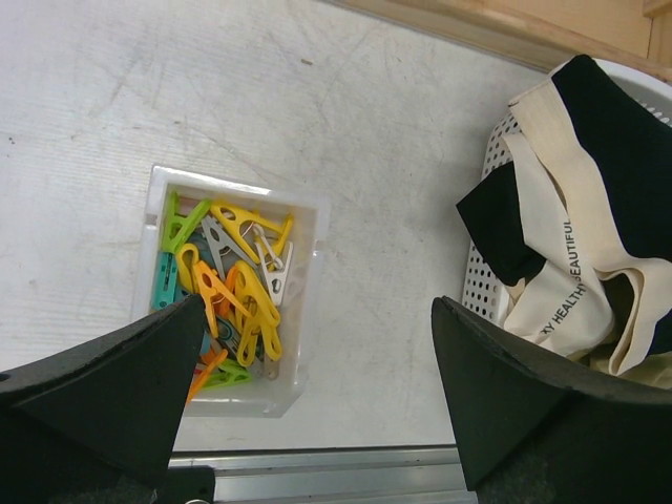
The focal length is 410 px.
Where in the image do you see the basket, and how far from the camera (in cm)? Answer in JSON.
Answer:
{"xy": [483, 284], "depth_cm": 37.5}

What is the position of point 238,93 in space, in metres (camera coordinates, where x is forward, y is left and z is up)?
(0.340, 0.079, 0.135)

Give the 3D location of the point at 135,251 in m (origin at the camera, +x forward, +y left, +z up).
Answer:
(0.322, 0.155, 0.004)

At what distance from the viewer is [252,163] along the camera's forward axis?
1.140 feet

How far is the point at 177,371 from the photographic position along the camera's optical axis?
0.123 m

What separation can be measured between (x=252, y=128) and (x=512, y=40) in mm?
262

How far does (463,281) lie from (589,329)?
131 mm

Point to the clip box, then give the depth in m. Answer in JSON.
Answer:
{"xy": [226, 289], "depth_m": 0.298}

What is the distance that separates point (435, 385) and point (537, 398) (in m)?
0.372

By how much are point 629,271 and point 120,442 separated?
12.71 inches

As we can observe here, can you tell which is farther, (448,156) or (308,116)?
(448,156)

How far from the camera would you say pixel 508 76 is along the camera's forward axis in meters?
0.429

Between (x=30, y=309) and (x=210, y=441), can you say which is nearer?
(x=30, y=309)

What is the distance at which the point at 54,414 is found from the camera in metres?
0.069

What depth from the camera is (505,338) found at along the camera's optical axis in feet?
0.330

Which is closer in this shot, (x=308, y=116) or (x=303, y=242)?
(x=303, y=242)

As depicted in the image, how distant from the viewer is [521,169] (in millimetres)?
313

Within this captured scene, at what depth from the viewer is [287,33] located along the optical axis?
350 millimetres

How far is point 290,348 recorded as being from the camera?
30.2cm
